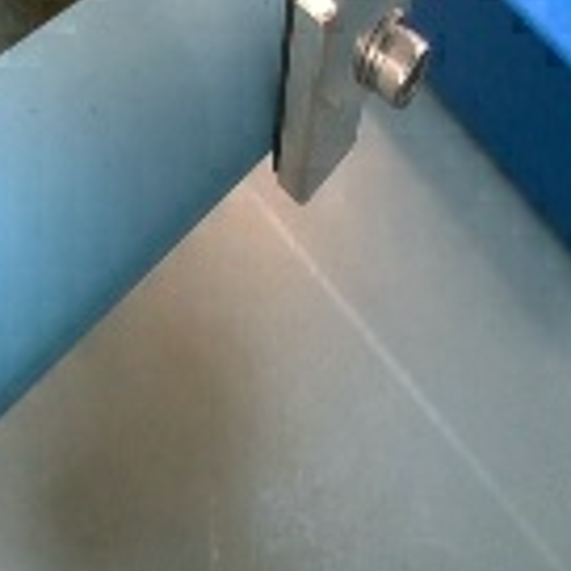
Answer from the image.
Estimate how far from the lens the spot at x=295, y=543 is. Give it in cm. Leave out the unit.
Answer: 20.0
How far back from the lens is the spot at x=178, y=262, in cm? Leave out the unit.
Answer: 23.2
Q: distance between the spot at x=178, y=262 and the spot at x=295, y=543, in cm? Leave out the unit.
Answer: 8.1
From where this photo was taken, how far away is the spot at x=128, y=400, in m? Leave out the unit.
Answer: 0.209
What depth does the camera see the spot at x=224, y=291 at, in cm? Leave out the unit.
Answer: 23.0
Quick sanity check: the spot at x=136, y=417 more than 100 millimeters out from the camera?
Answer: yes
